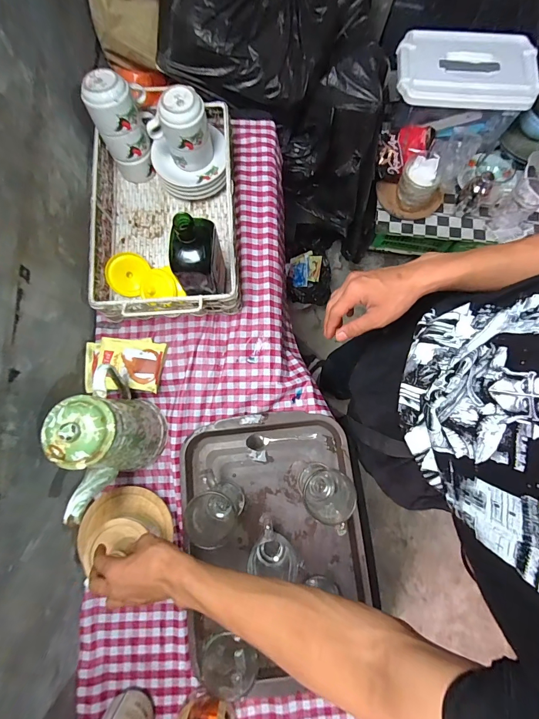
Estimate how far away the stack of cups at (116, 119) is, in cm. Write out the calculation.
Edge pixels: (93, 70), (148, 180)
True span across the line of sight ≈ 23.4 cm
Apparent span = √((148 − 93)² + (180 − 70)²) = 123 px
Focal length ≈ 340 px
Distance from the camera = focal length × true span ÷ apparent span = 340 × 23.4 ÷ 123 = 64.7 cm
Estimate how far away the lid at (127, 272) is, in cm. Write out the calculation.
Edge pixels: (104, 271), (151, 270)
True span across the line of sight ≈ 9.0 cm
Apparent span = √((151 − 104)² + (271 − 270)²) = 47 px
Distance from the camera = focal length × true span ÷ apparent span = 340 × 9.0 ÷ 47 = 65.1 cm
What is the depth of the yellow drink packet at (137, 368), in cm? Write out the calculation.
Edge pixels: (97, 365), (163, 365)
True span across the line of sight ≈ 12.0 cm
Apparent span = 163 − 97 = 66 px
Distance from the camera = focal length × true span ÷ apparent span = 340 × 12.0 ÷ 66 = 61.8 cm
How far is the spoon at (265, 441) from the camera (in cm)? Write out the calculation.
Edge pixels: (246, 439), (316, 438)
True span across the line of sight ≈ 13.0 cm
Apparent span = √((316 − 246)² + (439 − 438)²) = 70 px
Distance from the camera = focal length × true span ÷ apparent span = 340 × 13.0 ÷ 70 = 63.1 cm
